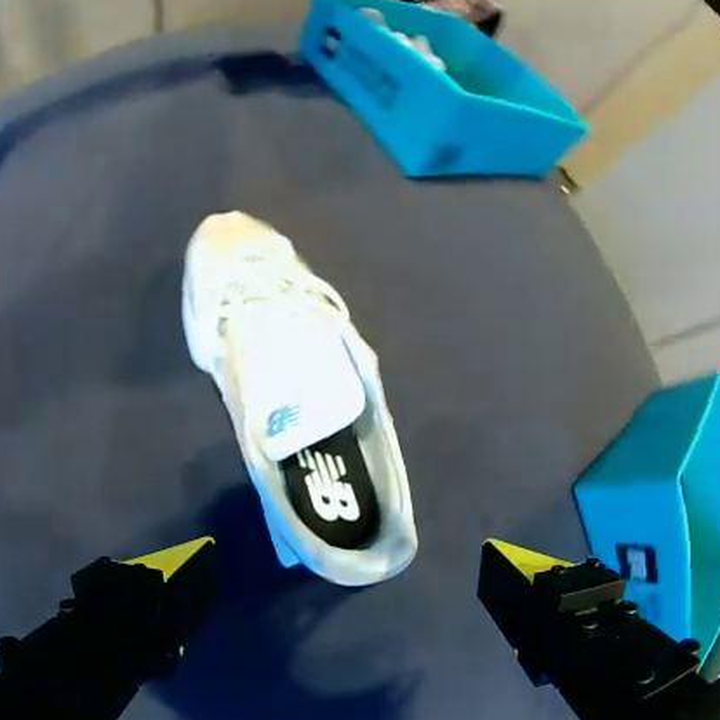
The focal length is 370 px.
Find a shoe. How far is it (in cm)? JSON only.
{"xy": [270, 333], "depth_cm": 19.3}
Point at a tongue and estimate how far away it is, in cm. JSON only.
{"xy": [301, 388], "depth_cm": 18.6}
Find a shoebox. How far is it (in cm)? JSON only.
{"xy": [484, 115], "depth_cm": 28.2}
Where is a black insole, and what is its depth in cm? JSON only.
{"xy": [329, 484], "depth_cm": 24.6}
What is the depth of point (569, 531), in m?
0.348
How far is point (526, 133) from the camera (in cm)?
32.9
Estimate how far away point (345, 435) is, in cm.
25.6
